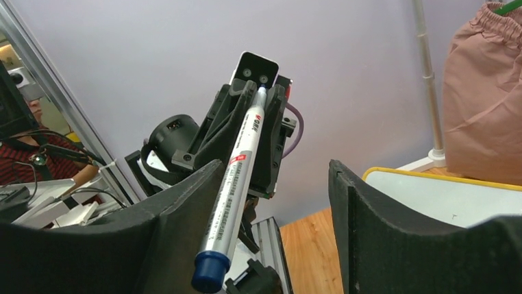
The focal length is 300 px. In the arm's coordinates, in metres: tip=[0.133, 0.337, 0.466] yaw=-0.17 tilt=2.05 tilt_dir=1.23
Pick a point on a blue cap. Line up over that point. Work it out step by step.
Blue cap: pixel (212, 262)
Going straight down, the gripper lands at: (275, 167)
Error right in the picture ≈ -0.017 m
Error up in the picture ≈ -0.062 m
Picture right, in the arm's axes = (cos(yaw), sin(yaw)) = (cos(-0.17), sin(-0.17)) = (0.986, -0.169)
Picture up, in the arm's axes = (-sin(yaw), cos(yaw)) = (0.169, 0.986)
Move = error right × picture right + error up × picture up = -0.017 × (0.986, -0.169) + (-0.062) × (0.169, 0.986) = (-0.027, -0.058) m
New position = tip + move = (0.133, 0.337) + (-0.027, -0.058) = (0.106, 0.279) m
Length of the move = √((-0.027)² + (-0.058)²) = 0.064 m
Lined up before moving (within 0.02 m)? 0.064 ≥ 0.02, so no
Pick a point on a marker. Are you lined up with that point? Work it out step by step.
Marker: pixel (218, 244)
Going straight down, the gripper lands at: (275, 167)
Error right in the picture ≈ -0.015 m
Error up in the picture ≈ -0.057 m
Picture right, in the arm's axes = (cos(yaw), sin(yaw)) = (cos(-0.17), sin(-0.17)) = (0.986, -0.169)
Picture up, in the arm's axes = (-sin(yaw), cos(yaw)) = (0.169, 0.986)
Move = error right × picture right + error up × picture up = -0.015 × (0.986, -0.169) + (-0.057) × (0.169, 0.986) = (-0.024, -0.054) m
New position = tip + move = (0.133, 0.337) + (-0.024, -0.054) = (0.109, 0.283) m
Length of the move = √((-0.024)² + (-0.054)²) = 0.059 m
Lined up (within 0.02 m)? 0.059 ≥ 0.02, so no
